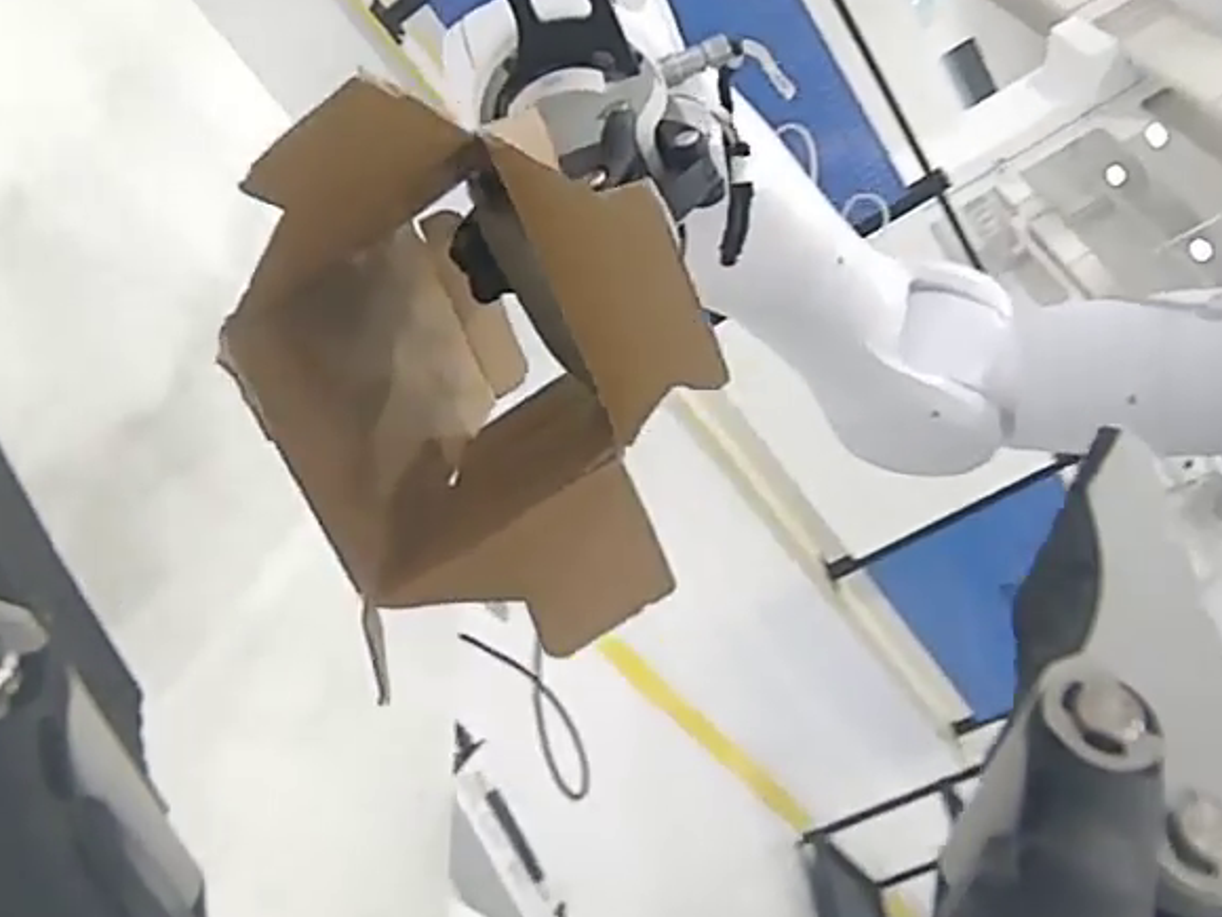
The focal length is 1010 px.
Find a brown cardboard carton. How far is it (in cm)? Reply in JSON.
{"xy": [359, 346], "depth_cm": 29.7}
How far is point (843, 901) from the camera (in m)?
2.41
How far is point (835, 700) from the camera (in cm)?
342.7
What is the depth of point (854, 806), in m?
3.00
